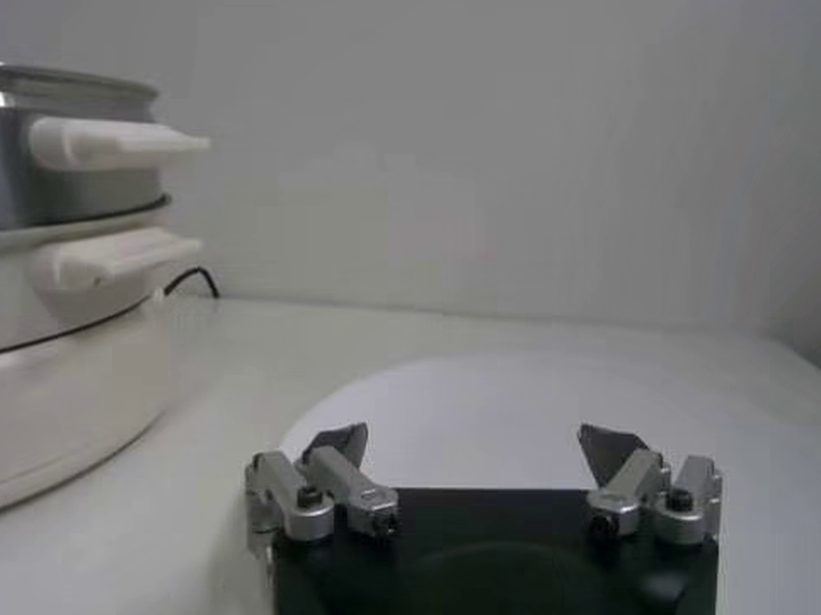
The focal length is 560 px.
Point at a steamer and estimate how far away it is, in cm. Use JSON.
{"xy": [17, 314], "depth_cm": 27.3}
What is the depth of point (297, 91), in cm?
59.5
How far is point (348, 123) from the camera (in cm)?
59.4
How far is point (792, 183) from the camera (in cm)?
56.2
